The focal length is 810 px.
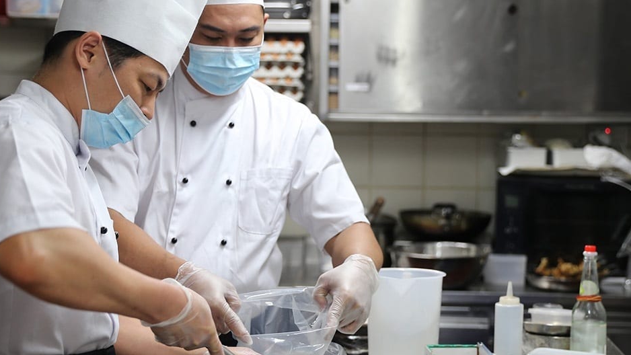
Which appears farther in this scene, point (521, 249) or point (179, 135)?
point (521, 249)

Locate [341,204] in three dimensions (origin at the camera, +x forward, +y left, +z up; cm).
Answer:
(220, -7, -7)

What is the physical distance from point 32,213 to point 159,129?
1.01m

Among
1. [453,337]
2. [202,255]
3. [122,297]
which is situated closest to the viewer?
[122,297]

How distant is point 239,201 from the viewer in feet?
7.31

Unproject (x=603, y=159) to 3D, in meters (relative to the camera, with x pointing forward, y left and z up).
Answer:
(3.47, -1.25, 0.08)

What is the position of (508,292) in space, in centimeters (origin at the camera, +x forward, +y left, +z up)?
(194, -47, -28)

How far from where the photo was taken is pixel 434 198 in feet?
13.2

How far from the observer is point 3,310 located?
1398mm

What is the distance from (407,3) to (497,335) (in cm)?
204

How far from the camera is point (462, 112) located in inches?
144

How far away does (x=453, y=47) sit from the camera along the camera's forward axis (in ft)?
11.9

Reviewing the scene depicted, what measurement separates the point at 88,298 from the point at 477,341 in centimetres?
235

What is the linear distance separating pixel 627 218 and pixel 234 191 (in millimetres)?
1972

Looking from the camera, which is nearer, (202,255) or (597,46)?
(202,255)

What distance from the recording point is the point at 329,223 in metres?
2.20

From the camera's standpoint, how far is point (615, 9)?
357 cm

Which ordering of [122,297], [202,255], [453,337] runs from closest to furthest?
[122,297]
[202,255]
[453,337]

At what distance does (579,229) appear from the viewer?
11.5 ft

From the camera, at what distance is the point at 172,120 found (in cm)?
222

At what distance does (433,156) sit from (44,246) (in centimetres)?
298

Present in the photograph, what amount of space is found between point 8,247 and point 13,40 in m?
3.07

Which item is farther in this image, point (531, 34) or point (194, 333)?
point (531, 34)
